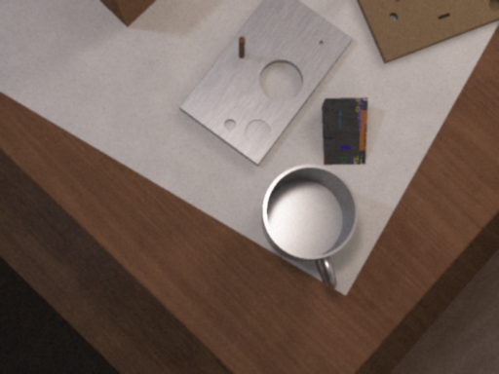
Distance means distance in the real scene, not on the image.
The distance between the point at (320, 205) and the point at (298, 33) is 20 cm.
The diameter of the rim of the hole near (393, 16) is 1 cm.
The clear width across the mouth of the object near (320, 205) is 9 cm.
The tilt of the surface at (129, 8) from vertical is 0°.
